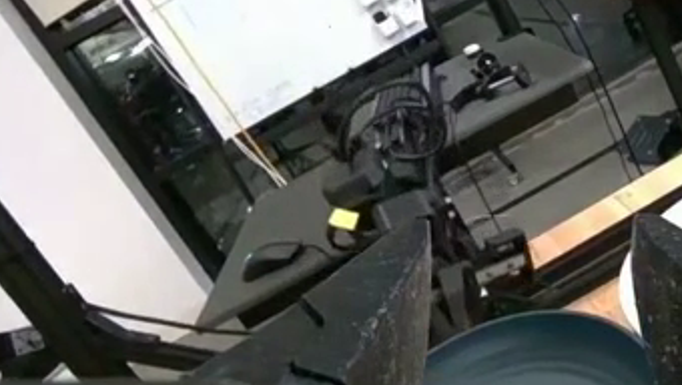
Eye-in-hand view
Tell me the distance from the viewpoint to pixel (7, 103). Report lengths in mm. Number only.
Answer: 3640
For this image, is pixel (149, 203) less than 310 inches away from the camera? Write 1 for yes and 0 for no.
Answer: 1
